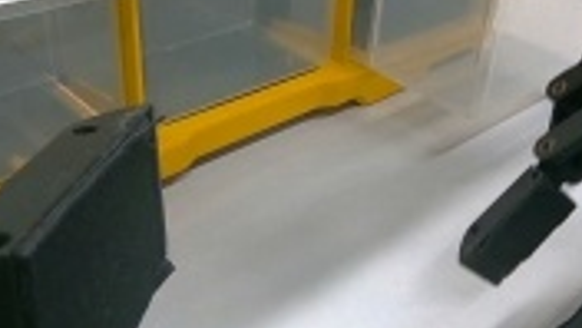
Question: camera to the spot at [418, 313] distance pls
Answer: approximately 26.1 centimetres

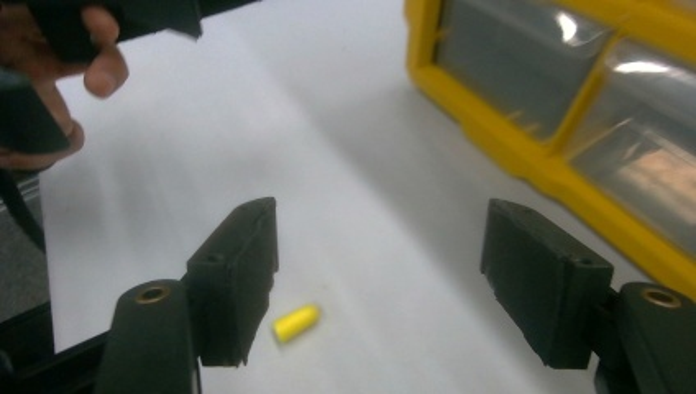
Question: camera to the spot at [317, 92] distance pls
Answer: approximately 30.9 centimetres

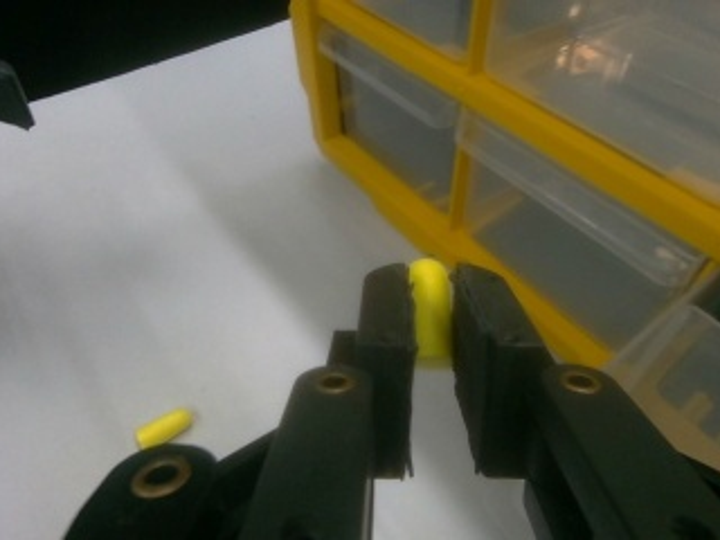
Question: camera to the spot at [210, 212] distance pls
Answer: approximately 33.9 centimetres

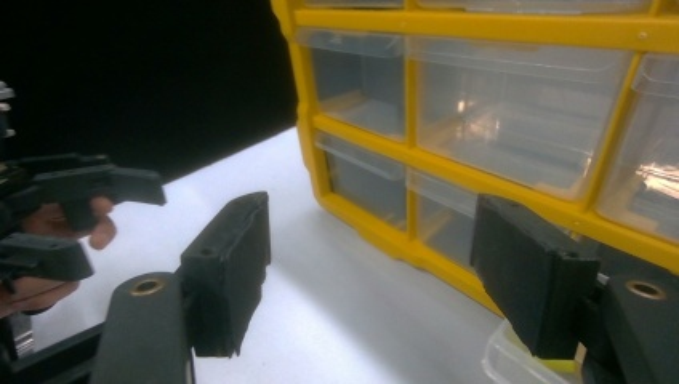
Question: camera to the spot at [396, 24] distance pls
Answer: approximately 22.1 centimetres

